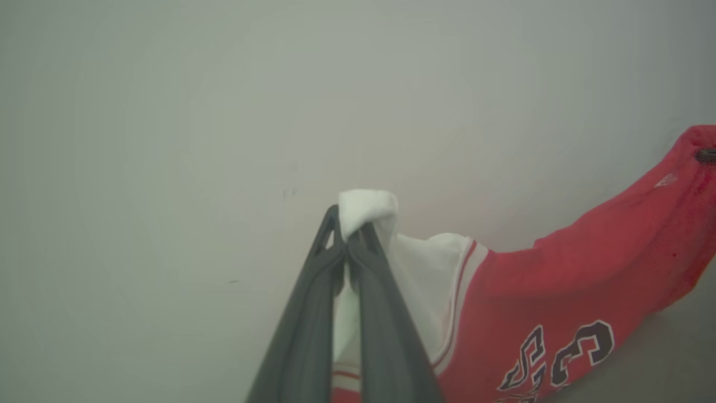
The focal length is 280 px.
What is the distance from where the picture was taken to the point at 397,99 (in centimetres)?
36.0

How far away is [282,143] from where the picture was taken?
34.8 cm

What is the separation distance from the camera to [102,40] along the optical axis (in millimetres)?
274

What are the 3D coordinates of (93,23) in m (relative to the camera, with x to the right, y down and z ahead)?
(-0.275, -0.176, 0.263)

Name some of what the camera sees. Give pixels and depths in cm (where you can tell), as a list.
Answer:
- garment [565,280]
- pale wall [168,111]: 31.8 cm

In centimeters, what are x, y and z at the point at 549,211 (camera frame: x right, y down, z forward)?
(31.1, 3.1, 43.7)

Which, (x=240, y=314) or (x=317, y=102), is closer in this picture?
(x=317, y=102)

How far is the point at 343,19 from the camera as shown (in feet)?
1.080

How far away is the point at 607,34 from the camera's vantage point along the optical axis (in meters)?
0.387

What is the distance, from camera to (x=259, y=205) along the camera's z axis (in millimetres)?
359

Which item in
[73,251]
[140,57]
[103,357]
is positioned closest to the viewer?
[140,57]

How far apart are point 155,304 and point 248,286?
0.128 metres

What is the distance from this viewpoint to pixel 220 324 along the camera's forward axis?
0.385 metres

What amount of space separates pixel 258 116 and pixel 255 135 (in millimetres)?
24

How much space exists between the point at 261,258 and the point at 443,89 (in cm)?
33.9

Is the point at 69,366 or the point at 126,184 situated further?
the point at 69,366

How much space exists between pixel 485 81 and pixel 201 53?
14.35 inches

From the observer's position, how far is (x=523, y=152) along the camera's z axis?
0.407 meters
